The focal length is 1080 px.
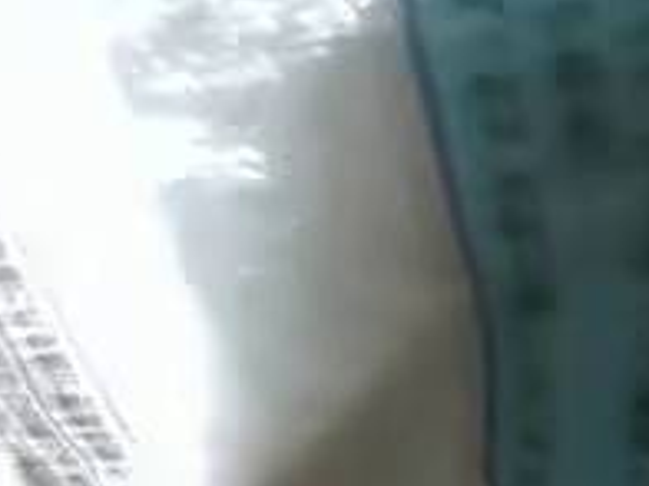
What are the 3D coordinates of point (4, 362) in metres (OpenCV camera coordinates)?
(-0.025, 0.010, 0.094)

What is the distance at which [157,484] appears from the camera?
91 millimetres

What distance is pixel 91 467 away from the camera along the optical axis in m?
0.093

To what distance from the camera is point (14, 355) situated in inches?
3.66

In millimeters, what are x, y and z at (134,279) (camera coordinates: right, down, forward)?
(-14, 3, 86)

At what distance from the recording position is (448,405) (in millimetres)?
75

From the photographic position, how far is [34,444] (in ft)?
0.312

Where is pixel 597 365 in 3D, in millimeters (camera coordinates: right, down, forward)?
(18, 8, 68)

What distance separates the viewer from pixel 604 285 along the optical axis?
66mm

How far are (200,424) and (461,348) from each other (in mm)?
24

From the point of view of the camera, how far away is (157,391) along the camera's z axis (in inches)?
3.47

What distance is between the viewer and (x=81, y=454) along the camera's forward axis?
0.307ft

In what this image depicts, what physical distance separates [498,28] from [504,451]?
29mm

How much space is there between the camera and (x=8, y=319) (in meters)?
0.092
